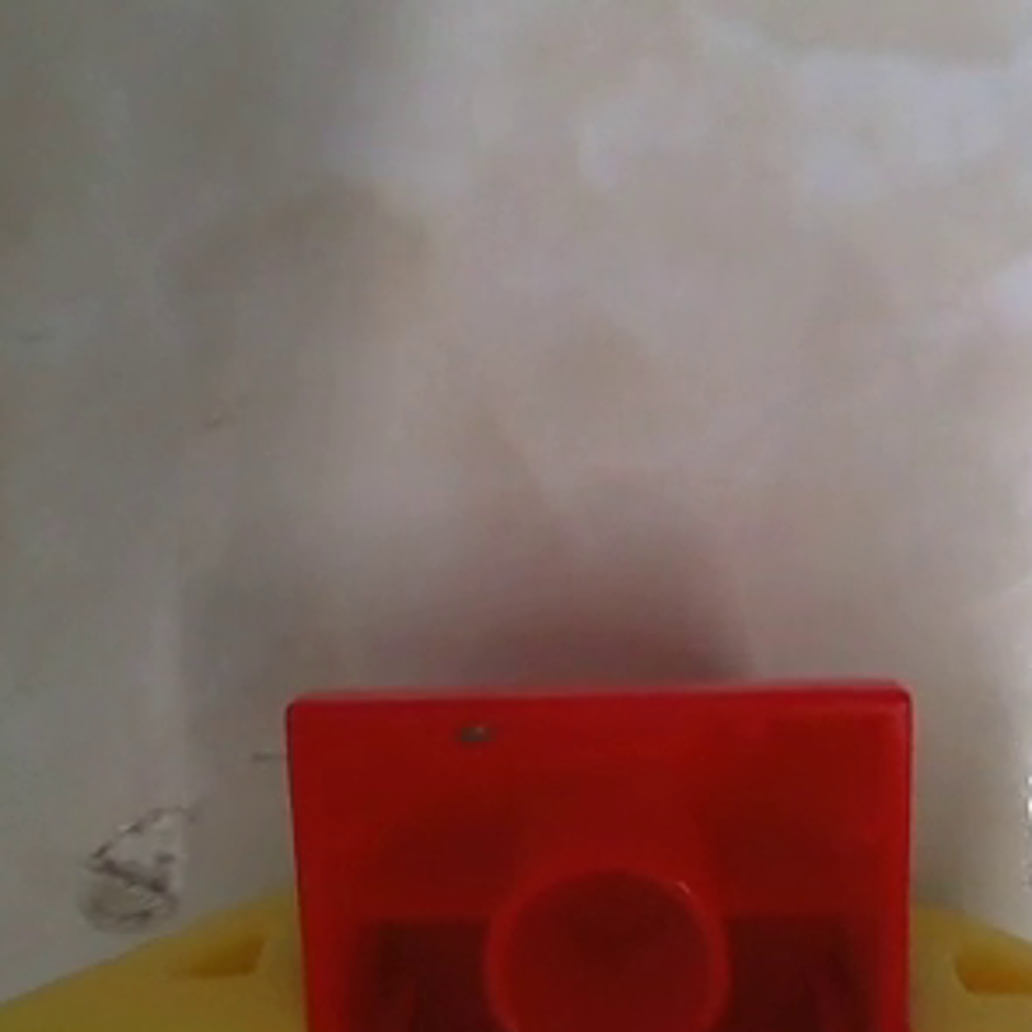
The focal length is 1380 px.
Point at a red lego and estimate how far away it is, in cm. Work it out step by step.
Position in the image: (610, 918)
Edge pixels: (306, 993), (904, 993)
Size in the image = 904 - 306 = 598 px
Physical size ~ 3.1 cm
Distance from the camera = focal length * physical size / size in the image = 1380 * 3.1 / 598 = 7.2 cm
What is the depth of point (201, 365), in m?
0.093
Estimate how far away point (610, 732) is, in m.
0.069
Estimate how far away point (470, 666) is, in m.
0.095
